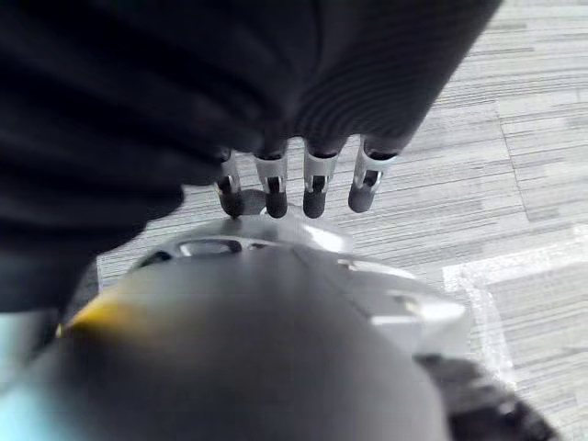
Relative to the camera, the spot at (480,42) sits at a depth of 661 millimetres.
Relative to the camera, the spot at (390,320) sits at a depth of 138 millimetres.
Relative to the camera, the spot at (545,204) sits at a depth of 623 millimetres.
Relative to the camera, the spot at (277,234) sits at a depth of 211 millimetres.
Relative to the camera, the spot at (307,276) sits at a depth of 140 millimetres.
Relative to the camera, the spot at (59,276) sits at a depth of 98 millimetres.
